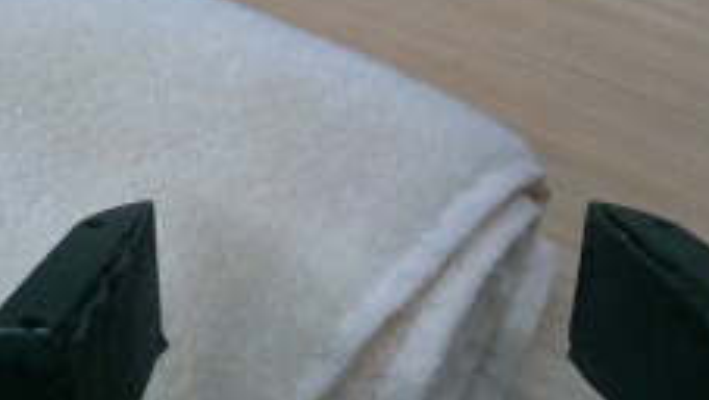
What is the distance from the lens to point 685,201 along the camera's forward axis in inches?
6.50

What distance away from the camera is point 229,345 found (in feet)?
0.34

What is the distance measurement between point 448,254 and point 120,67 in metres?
0.07

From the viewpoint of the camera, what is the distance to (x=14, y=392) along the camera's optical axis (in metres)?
0.06

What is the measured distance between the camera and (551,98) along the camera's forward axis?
7.24 inches

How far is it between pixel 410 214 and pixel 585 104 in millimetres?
96

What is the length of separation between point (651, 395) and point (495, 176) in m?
0.04

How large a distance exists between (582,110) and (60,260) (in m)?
0.14

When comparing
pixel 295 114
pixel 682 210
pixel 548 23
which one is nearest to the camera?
pixel 295 114

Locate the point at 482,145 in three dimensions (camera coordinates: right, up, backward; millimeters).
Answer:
(20, 9, -111)

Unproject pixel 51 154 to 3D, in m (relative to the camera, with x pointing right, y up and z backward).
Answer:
(-0.056, 0.008, -0.121)

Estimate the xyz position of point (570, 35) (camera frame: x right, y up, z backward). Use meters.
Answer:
(0.060, 0.046, -0.196)

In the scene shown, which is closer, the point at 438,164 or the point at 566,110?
the point at 438,164

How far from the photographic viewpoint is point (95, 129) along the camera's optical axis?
0.12 meters

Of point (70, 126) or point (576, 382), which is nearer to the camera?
point (70, 126)

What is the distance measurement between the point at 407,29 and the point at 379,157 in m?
0.10

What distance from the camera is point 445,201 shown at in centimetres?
10.6

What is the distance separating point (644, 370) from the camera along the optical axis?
84 mm

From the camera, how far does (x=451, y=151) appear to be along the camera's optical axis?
0.11 m

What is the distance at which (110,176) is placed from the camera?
0.12 meters

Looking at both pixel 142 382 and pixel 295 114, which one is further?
pixel 295 114

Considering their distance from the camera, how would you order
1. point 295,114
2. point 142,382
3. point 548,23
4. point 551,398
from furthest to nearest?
1. point 548,23
2. point 551,398
3. point 295,114
4. point 142,382
